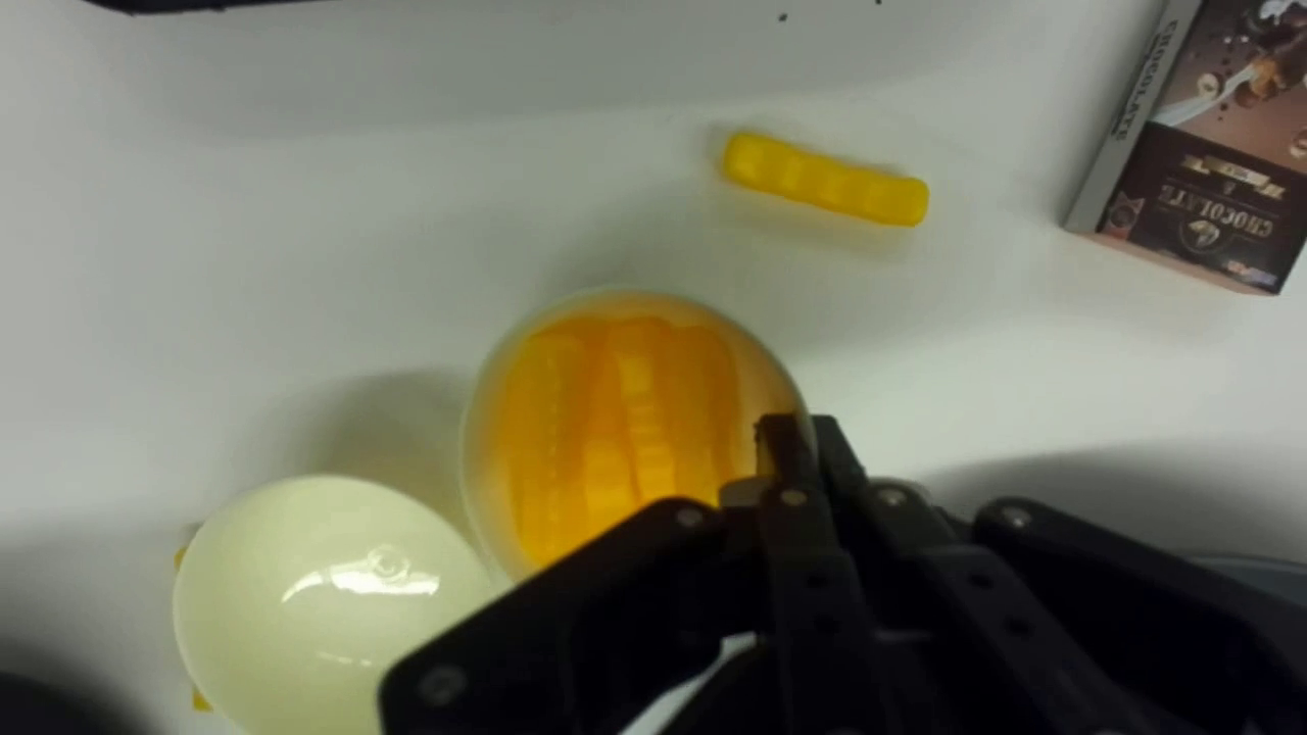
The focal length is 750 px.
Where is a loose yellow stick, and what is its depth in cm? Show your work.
Location: (826, 180)
Edge pixels: (721, 152), (926, 212)
Apparent span = √((926 - 721)² + (212 - 152)²) = 214 px
Actual span ≈ 5.3 cm
Distance from the camera = focal length · actual span / apparent span = 750 · 5.3 / 214 = 18.6 cm
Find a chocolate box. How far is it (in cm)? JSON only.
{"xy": [1205, 154], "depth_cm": 17.4}
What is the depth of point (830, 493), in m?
0.14
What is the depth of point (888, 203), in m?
0.18
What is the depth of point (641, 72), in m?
0.19
